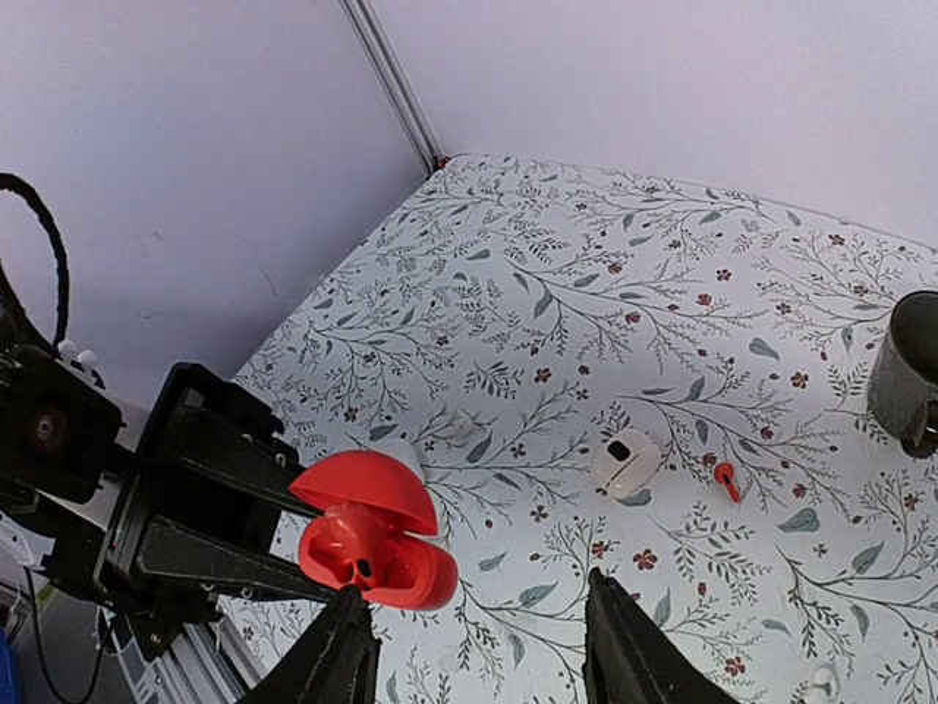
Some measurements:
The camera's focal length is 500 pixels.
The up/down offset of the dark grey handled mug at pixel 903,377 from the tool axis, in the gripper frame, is 39 mm down.
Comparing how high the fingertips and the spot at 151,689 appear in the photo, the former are higher.
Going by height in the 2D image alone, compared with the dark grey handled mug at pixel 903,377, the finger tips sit lower.
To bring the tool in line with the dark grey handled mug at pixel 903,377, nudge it right.
